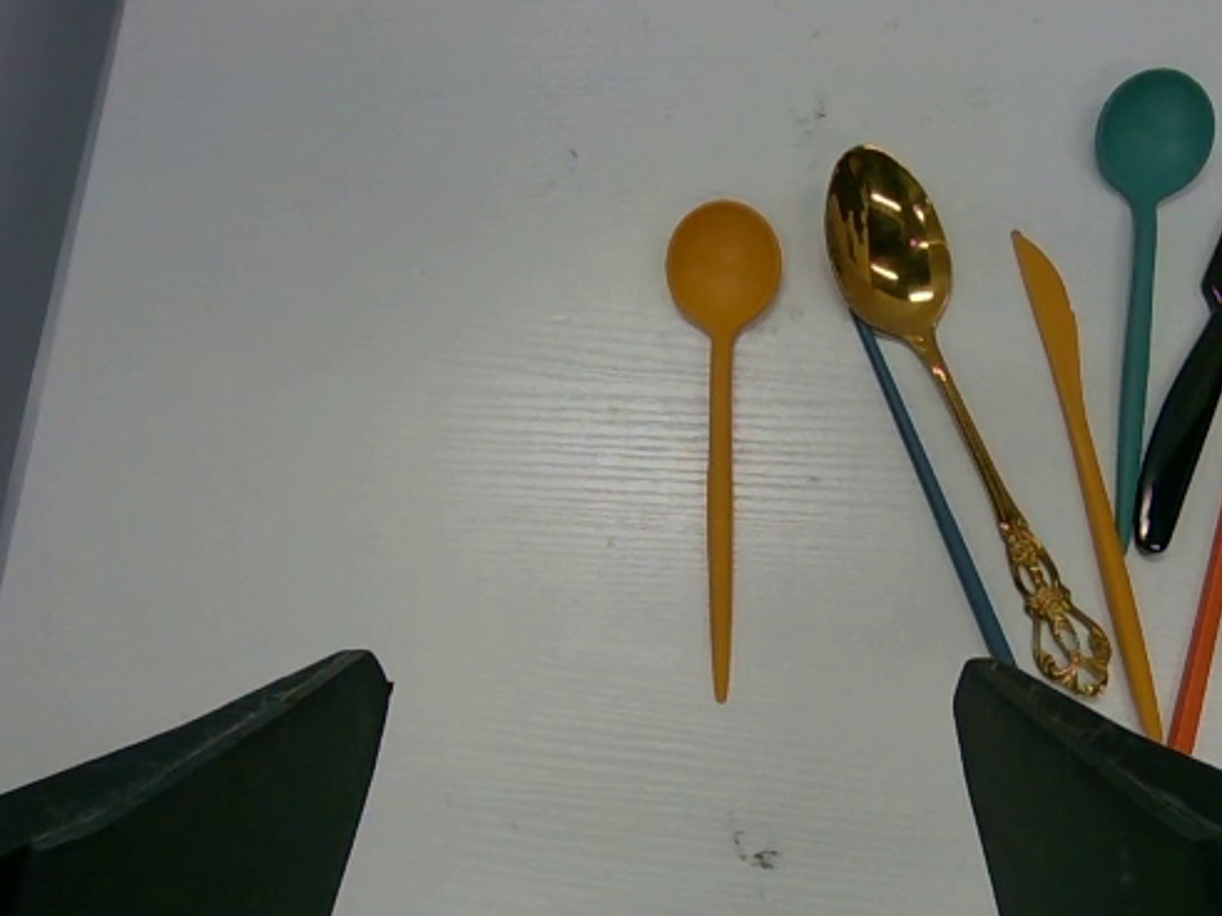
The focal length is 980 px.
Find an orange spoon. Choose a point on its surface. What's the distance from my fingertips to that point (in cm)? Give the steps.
Where the fingertips would meet: at (669, 676), depth ≈ 14.9 cm
Orange spoon: at (718, 426), depth ≈ 34.6 cm
Forward = object depth − fingertip depth = 34.6 − 14.9 = 19.7 cm
Right of the fingertips ≈ 1.0 cm
Down from the fingertips ≈ -6.6 cm
Total distance = √(forward² + right² + down²) = √(19.7² + 1.0² + (-6.6)²) = 20.8 cm
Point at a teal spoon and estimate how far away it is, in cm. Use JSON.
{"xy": [1148, 143], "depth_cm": 34.6}
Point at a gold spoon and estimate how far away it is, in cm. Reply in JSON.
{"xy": [894, 232], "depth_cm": 33.2}
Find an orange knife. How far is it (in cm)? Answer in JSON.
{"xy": [1078, 451], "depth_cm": 33.8}
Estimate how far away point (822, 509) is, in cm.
34.2
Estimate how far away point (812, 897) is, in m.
0.319
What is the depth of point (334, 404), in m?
0.359
